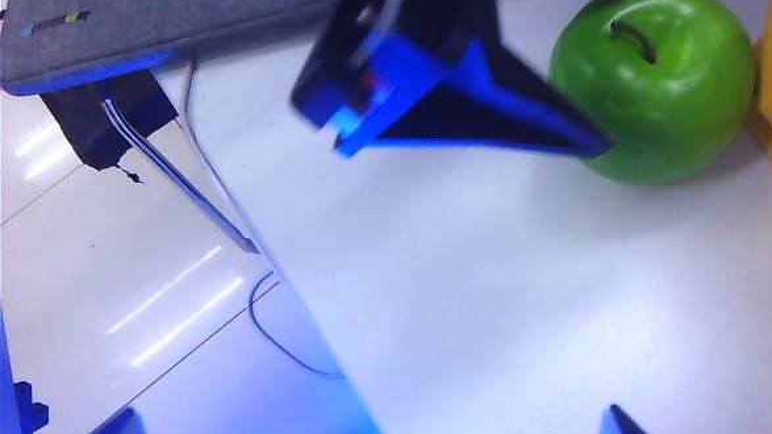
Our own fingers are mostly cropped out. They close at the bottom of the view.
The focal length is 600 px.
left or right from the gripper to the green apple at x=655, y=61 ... right
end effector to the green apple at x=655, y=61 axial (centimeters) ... 15.6
